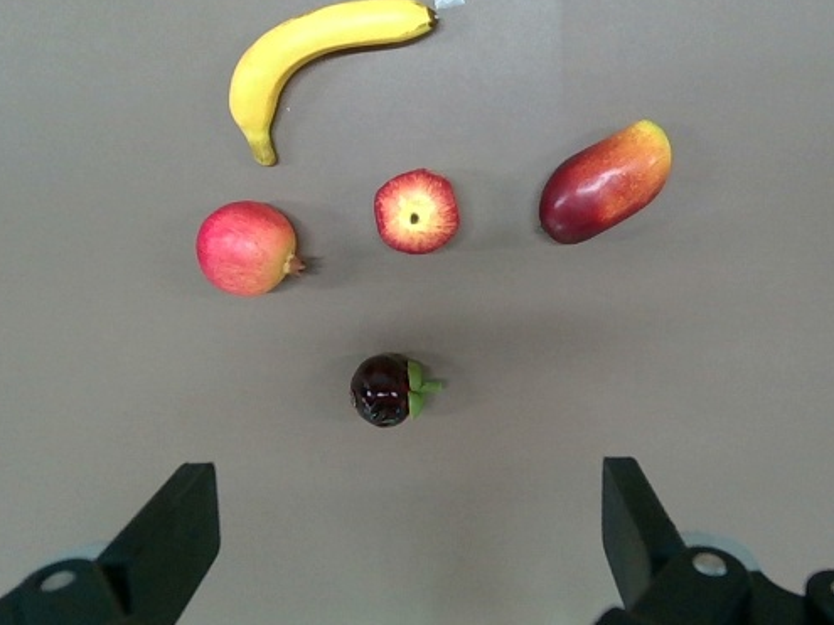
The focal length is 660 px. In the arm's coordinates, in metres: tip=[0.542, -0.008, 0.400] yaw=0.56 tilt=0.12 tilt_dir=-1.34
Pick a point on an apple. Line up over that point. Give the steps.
Apple: at (418, 219)
Where the gripper would land: (459, 216)
Error right in the image ~ -0.031 m
Error up in the image ~ 0.002 m
Image right, in the arm's axes = (cos(yaw), sin(yaw)) = (cos(0.56), sin(0.56)) = (0.847, 0.531)
Image up, in the arm's axes = (-sin(yaw), cos(yaw)) = (-0.531, 0.847)
Move = error right * image right + error up * image up = -0.031 * (0.847, 0.531) + 0.002 * (-0.531, 0.847) = (-0.027, -0.015) m
Goal = tip + move = (0.542, -0.008) + (-0.027, -0.015) = (0.515, -0.023) m
Distance to move = sqrt((-0.027)**2 + (-0.015)**2) = 0.031 m
Lined up to begin with (within 0.02 m)? 0.031 >= 0.02, so no
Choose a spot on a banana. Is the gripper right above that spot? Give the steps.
Banana: at (384, 19)
Where the gripper would land: (459, 216)
Error right in the image ~ -0.055 m
Error up in the image ~ 0.153 m
Image right, in the arm's axes = (cos(yaw), sin(yaw)) = (cos(0.56), sin(0.56)) = (0.847, 0.531)
Image up, in the arm's axes = (-sin(yaw), cos(yaw)) = (-0.531, 0.847)
Move = error right * image right + error up * image up = -0.055 * (0.847, 0.531) + 0.153 * (-0.531, 0.847) = (-0.128, 0.100) m
Goal = tip + move = (0.542, -0.008) + (-0.128, 0.100) = (0.414, 0.092) m
Distance to move = sqrt((-0.128)**2 + 0.100**2) = 0.162 m
Lined up (within 0.02 m)? 0.162 >= 0.02, so no
